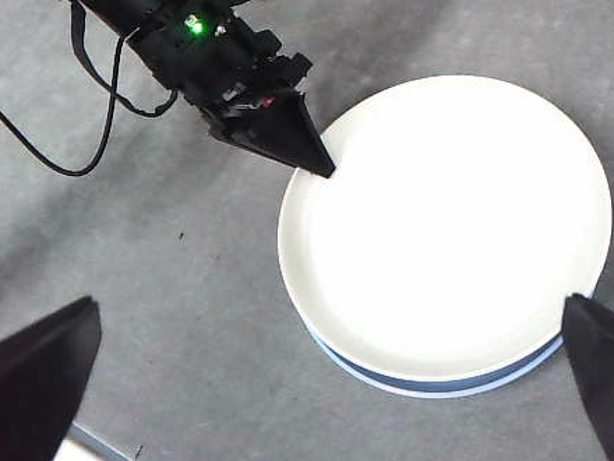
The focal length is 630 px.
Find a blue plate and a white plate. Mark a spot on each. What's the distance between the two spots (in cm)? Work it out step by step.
Blue plate: pixel (434, 387), depth ≈ 35.7 cm
White plate: pixel (445, 222), depth ≈ 40.9 cm
Difference across the image ≈ 9.0 cm
Depth difference = 40.9 − 35.7 = 5.2 cm
Straight-line distance = √(difference across the image² + depth difference²) = √(9.0² + 5.2²) = 10.4 cm
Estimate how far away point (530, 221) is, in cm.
38.9
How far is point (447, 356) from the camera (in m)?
0.369
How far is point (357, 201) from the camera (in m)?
0.436
